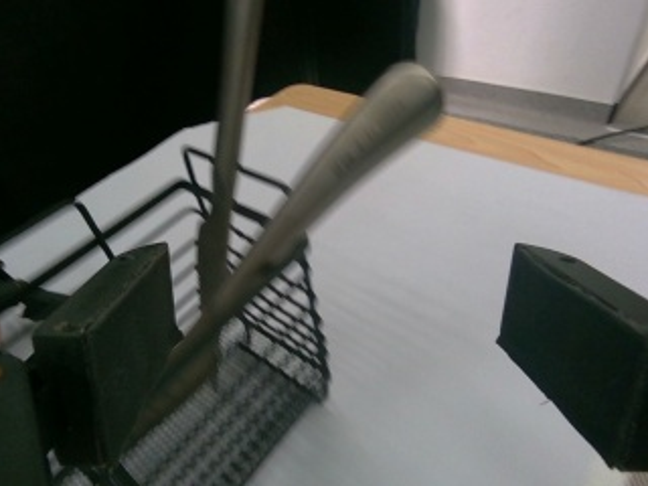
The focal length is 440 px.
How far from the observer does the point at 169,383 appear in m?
0.18

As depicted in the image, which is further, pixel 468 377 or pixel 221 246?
pixel 468 377

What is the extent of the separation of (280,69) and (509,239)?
1.38m

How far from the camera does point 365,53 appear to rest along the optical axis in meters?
1.45

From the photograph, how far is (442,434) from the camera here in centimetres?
23.5

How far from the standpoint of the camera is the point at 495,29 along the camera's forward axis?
5.426 ft

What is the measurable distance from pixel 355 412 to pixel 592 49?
5.557 feet

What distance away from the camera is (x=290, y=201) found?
146mm

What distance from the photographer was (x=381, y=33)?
1380 mm

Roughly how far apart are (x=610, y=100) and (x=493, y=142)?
141.4 centimetres

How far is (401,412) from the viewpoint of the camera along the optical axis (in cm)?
24.6

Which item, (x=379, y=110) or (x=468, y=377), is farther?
(x=468, y=377)

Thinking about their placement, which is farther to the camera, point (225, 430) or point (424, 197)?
point (424, 197)

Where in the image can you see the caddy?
(258, 304)

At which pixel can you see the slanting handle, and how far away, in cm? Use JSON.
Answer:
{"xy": [316, 183], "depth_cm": 14.1}

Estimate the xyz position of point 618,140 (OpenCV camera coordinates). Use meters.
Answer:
(0.963, -0.336, 1.491)

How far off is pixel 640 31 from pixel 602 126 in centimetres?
29.8

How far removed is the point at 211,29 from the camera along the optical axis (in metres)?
1.31

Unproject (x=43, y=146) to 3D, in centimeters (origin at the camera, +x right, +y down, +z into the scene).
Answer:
(-69.8, -24.0, 105.0)
